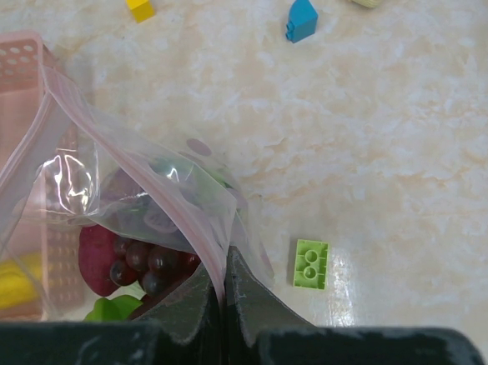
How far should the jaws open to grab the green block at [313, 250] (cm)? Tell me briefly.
Something like 3.1 centimeters.
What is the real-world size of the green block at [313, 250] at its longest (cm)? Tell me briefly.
close to 4.7 centimeters
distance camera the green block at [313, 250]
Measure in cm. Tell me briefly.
Around 36.0 centimeters.
